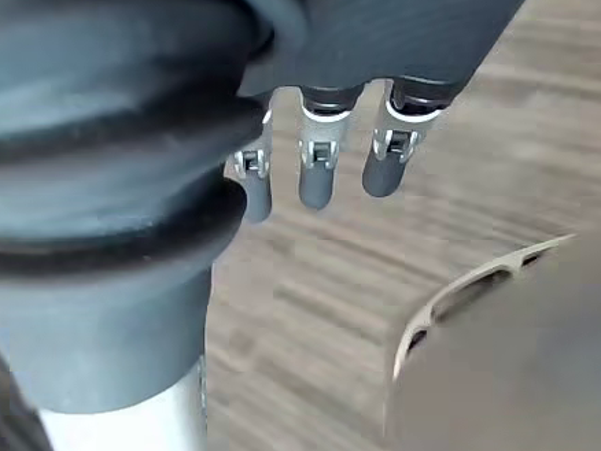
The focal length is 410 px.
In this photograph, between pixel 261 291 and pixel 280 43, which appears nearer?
pixel 280 43

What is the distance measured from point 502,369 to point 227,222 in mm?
68

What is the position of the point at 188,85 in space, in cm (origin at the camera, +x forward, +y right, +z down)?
(5.3, -1.4, -1.8)

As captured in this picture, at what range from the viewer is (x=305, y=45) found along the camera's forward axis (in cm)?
7.5

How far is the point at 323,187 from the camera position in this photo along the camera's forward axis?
0.195m

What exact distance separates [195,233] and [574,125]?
0.589 m

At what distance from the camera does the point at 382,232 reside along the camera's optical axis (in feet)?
1.906

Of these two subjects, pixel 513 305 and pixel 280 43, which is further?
pixel 513 305

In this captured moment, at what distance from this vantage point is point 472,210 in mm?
548

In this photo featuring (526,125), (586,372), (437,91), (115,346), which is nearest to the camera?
(115,346)

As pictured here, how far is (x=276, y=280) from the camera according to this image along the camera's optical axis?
62.3cm

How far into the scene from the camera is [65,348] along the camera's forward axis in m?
0.056

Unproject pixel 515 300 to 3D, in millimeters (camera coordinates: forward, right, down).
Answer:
(141, 69, 25)

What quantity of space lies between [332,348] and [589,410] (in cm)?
52.6

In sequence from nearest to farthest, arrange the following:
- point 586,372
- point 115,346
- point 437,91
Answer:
point 115,346, point 586,372, point 437,91

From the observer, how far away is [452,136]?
569mm

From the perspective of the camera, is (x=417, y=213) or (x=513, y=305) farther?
(x=417, y=213)

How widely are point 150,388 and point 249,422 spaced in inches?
23.85

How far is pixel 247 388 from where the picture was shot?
24.12 inches

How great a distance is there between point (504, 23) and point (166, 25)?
7.0 centimetres

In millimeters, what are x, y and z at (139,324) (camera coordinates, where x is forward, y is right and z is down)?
(58, -23, 14)

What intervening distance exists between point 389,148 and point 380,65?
0.082m

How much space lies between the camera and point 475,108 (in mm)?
565
